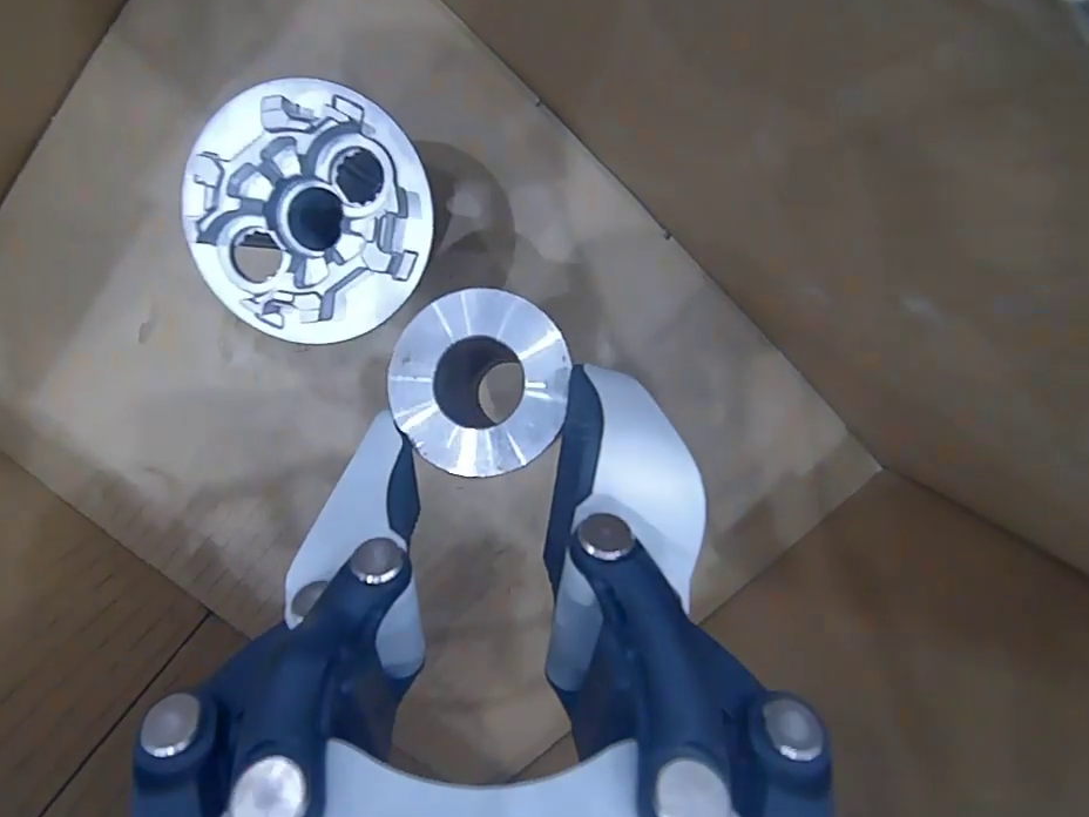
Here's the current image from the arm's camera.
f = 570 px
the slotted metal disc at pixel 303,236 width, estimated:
2 inches
